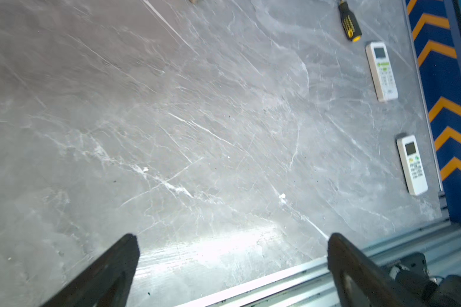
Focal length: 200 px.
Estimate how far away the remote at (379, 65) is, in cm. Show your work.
True size: about 14.1 cm
Endpoints: (374, 42), (388, 100)
Size in pixels = sqrt((388 - 374)^2 + (100 - 42)^2) = 60 px
Depth = focal length * true size / size in pixels = 200 * 14.1 / 60 = 47.0 cm
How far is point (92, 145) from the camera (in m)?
0.292
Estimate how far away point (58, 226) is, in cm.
26.8
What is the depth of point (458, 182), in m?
0.564
